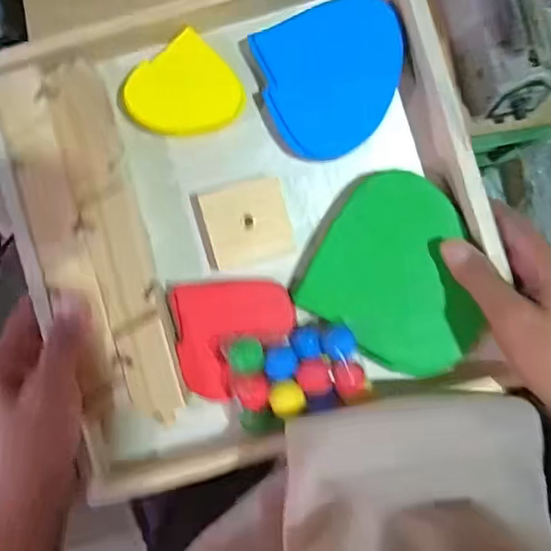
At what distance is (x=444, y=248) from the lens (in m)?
0.33

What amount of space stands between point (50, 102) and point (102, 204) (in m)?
0.07

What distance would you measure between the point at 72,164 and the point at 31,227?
44 millimetres

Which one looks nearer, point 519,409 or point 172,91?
point 519,409

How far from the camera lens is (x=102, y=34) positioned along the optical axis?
0.34m

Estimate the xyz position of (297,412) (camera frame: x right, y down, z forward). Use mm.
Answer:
(13, 79, 326)

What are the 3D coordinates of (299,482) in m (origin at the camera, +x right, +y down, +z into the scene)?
(0.012, 0.101, 0.279)

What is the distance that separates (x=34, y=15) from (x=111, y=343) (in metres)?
0.55

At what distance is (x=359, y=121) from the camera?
0.35 meters

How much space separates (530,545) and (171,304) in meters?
0.22

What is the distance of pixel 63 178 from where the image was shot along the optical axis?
32.6 centimetres

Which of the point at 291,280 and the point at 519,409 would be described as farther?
the point at 291,280

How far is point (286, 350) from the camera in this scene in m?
0.33

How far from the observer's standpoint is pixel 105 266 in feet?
1.06

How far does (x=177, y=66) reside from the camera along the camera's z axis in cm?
34.3

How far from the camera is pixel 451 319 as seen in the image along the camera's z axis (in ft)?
1.11

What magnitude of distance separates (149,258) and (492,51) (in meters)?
0.47

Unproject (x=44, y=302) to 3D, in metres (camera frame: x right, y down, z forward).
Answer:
(-0.133, 0.015, 0.324)

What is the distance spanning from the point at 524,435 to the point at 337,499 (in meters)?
0.11

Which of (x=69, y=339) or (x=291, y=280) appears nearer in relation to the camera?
(x=69, y=339)

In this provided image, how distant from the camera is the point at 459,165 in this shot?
32.7 cm
